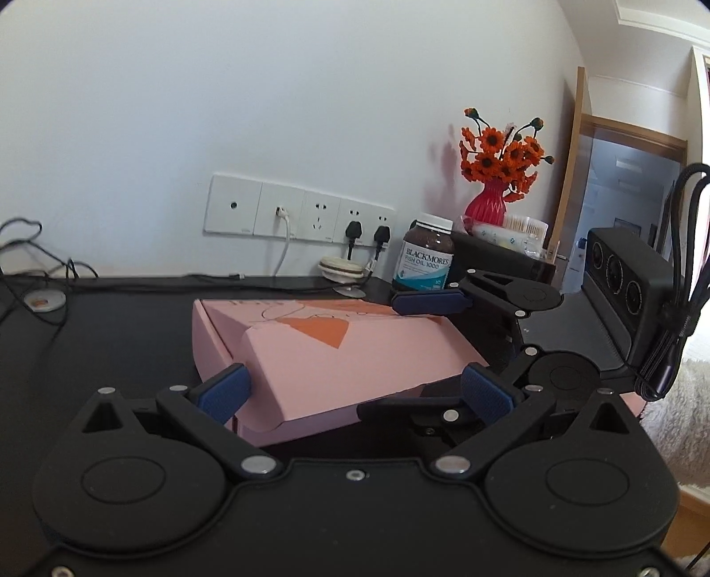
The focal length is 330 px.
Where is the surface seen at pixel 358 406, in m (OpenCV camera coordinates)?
(0.001, 0.055, 0.151)

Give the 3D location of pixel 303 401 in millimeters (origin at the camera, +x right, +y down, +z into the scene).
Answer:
(-23, 49, 140)

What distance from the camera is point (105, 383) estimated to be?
7.53 inches

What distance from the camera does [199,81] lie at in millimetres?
371

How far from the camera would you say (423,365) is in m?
0.19

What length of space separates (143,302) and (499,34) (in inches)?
47.44

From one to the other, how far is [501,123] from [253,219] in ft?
2.87

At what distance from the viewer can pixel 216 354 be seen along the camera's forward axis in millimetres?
196

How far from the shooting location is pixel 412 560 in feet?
0.12

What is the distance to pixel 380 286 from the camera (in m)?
0.66

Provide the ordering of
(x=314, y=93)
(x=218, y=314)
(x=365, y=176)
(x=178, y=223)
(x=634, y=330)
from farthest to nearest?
(x=365, y=176)
(x=314, y=93)
(x=178, y=223)
(x=218, y=314)
(x=634, y=330)

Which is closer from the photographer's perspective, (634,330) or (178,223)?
(634,330)

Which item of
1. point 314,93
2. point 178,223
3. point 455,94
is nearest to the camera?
point 178,223

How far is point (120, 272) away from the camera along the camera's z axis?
0.39 m

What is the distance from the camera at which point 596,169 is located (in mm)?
2547

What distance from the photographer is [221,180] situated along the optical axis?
45.3 centimetres

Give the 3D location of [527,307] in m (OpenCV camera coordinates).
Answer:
(0.112, 0.012, 0.195)

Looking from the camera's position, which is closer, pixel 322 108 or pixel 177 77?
pixel 177 77

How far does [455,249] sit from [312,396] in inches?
21.35

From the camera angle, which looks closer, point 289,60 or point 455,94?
point 289,60

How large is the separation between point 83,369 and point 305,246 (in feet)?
1.47

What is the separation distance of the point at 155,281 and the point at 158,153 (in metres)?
0.18

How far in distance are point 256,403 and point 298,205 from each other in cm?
46.1
